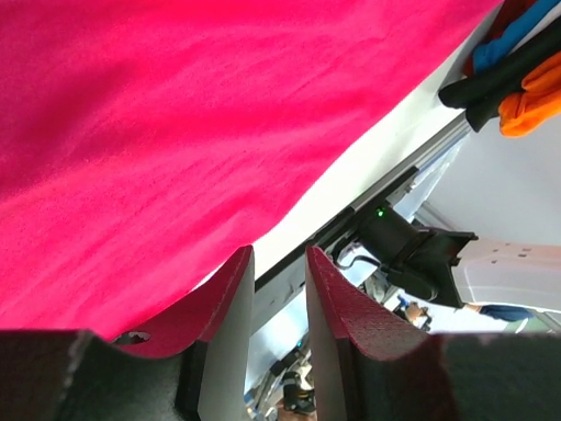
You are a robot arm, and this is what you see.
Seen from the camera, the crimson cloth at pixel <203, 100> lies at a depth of 16.9 cm.
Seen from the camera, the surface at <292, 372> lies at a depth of 92.1 cm.
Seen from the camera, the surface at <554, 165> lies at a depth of 65.8 cm.
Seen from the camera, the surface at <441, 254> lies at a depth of 49.8 cm.
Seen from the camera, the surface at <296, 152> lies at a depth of 26.3 cm.
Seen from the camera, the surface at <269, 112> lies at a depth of 21.0 cm.
